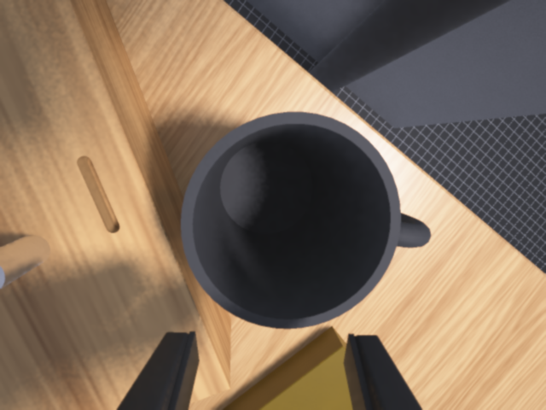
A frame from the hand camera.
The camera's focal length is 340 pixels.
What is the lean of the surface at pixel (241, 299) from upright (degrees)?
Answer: roughly 1 degree
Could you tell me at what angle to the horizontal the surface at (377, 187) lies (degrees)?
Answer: roughly 89 degrees
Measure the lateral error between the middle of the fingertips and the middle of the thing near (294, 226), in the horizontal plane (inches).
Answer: roughly 1.1 inches
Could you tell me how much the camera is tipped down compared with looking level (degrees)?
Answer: roughly 78 degrees
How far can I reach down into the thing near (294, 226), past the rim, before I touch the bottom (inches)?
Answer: roughly 3.8 inches
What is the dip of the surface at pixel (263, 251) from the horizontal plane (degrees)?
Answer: roughly 86 degrees
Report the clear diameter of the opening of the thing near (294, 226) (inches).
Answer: roughly 2.6 inches
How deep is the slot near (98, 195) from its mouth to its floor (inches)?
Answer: roughly 0.4 inches
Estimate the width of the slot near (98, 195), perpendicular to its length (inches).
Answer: roughly 0.2 inches
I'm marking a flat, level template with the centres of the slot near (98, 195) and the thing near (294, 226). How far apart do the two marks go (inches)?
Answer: roughly 2.9 inches
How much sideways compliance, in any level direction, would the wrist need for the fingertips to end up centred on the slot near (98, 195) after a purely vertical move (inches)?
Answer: roughly 2.8 inches
